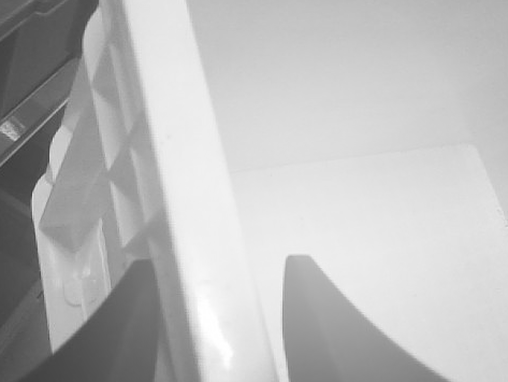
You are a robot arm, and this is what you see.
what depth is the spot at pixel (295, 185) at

14.9 inches

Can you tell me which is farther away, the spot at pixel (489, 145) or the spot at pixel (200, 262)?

The spot at pixel (489, 145)

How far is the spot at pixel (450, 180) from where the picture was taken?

17.1 inches

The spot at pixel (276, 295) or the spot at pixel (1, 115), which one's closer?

The spot at pixel (276, 295)

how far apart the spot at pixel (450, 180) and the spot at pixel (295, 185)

5.4 inches

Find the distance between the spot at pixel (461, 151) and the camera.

17.6 inches

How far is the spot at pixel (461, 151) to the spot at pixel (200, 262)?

15.4 inches

